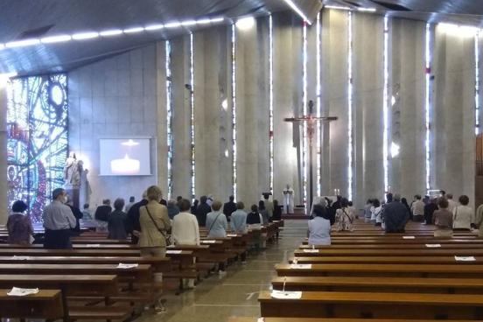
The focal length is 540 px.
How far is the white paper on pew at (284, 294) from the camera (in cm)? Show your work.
Opposite edges: (270, 294), (301, 296)
True size: about 21.1 cm
Size in pixels = sqrt((301 - 270)^2 + (296 - 294)^2) = 31 px
Depth = focal length * true size / size in pixels = 540 * 21.1 / 31 = 367.5 cm
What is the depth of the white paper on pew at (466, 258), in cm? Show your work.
Opposite edges: (454, 258), (475, 258)
True size: about 20.5 cm
Size in pixels = 475 - 454 = 21 px
Depth = focal length * true size / size in pixels = 540 * 20.5 / 21 = 527.1 cm
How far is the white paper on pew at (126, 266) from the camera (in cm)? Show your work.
Opposite edges: (117, 265), (138, 266)
True size: about 19.9 cm
Size in pixels = sqrt((138 - 117)^2 + (266 - 265)^2) = 21 px
Depth = focal length * true size / size in pixels = 540 * 19.9 / 21 = 511.7 cm
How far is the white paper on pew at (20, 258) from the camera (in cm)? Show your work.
Opposite edges: (11, 257), (29, 258)
True size: about 19.4 cm
Size in pixels = sqrt((29 - 11)^2 + (258 - 257)^2) = 18 px
Depth = focal length * true size / size in pixels = 540 * 19.4 / 18 = 582.0 cm
